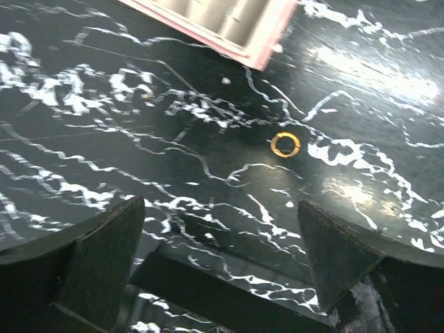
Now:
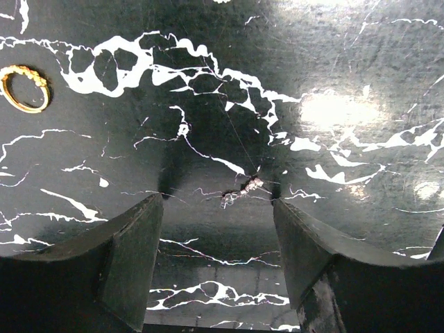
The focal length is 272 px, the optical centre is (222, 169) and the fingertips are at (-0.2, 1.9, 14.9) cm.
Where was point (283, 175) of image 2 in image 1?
[397, 237]
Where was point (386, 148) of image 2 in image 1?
out of view
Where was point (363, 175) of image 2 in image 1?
out of view
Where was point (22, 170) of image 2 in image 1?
[246, 180]
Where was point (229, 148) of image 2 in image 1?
[374, 212]
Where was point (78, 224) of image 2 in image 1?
[254, 222]
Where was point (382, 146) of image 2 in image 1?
out of view
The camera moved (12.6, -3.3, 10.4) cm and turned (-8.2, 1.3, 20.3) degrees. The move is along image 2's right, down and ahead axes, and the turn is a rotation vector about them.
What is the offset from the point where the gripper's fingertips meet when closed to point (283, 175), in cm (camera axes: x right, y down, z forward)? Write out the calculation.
Match in image 1: (397, 237)
Lens distortion: small
With the camera's turn undone = (397, 237) rotated by (8.2, -1.3, -20.3) degrees = (393, 135)
Disparity in x = 393 - 283 = 110 px
Pixels from centre = 393 - 222 = 171 px
Depth = (focal length × move right - pixels from centre × move ahead) / disparity = (272 × 12.6 - 171 × 10.4) / 110 = (3427.2 - 1778.4) / 110 = 1648.8 / 110 = 15.0 cm
Right of the camera = (x - centre x) × depth / focal length = (283 - 222) × 15.0 / 272 = 3.4 cm
Down from the camera = (y - centre y) × depth / focal length = (175 - 169) × 15.0 / 272 = 0.3 cm
From the fingertips = (right, down, depth) - fingertips = (3.4, 0.3, 15.0) - (-0.2, 1.9, 14.9) = (3.6, -1.6, 0.1) cm
Between the fingers? maybe
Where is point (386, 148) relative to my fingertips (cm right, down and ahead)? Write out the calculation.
Match in image 1: out of view, so can't triangulate
Estimated depth ≈ 13.4 cm
Right of the camera = (x - centre x) × depth / focal length = (386 - 222) × 13.4 / 272 = 8.1 cm
Down from the camera = (y - centre y) × depth / focal length = (148 - 169) × 13.4 / 272 = -1.0 cm
From the fingertips = (right, down, depth) - fingertips = (8.1, -1.0, 13.4) - (-0.2, 1.9, 14.9) = (8.3, -2.9, -1.5) cm
Between the fingers? no
